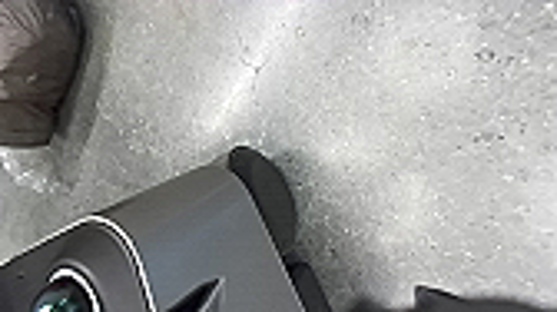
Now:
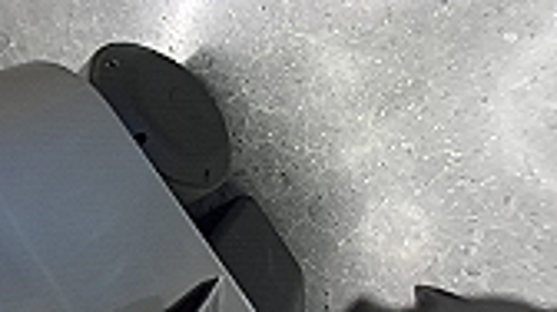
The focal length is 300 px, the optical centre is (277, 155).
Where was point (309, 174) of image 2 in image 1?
[354, 253]
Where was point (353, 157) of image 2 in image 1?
[389, 244]
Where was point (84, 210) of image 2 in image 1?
[240, 260]
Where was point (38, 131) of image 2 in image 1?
[222, 212]
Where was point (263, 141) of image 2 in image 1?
[320, 222]
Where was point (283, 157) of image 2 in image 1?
[334, 236]
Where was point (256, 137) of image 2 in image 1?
[315, 219]
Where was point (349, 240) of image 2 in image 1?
out of view
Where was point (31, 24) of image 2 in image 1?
[165, 117]
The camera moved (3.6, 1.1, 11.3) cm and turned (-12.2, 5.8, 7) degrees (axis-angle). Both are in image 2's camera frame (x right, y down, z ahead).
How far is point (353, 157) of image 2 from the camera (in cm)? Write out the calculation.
In image 1: (389, 244)
Lens distortion: small
Without the rotation = (389, 244) rotated by (12.2, -5.8, -7) degrees = (358, 165)
Parallax in y = 165 − 157 = 8 px, too small to triangulate
Estimated depth ≈ 28.8 cm
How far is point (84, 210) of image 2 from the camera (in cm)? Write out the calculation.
In image 1: (240, 260)
Lens distortion: small
Without the rotation = (240, 260) rotated by (12.2, -5.8, -7) degrees = (220, 199)
Parallax in x = 220 − 84 = 136 px
Pixels from centre = 220 − 277 = -57 px
Depth = (focal length × move right − pixels from centre × move ahead) ÷ parallax = (300 × 3.6 − (-57) × 11.3) ÷ 136 = (1080 − (-644.1)) ÷ 136 = 1724.1 ÷ 136 = 12.7 cm
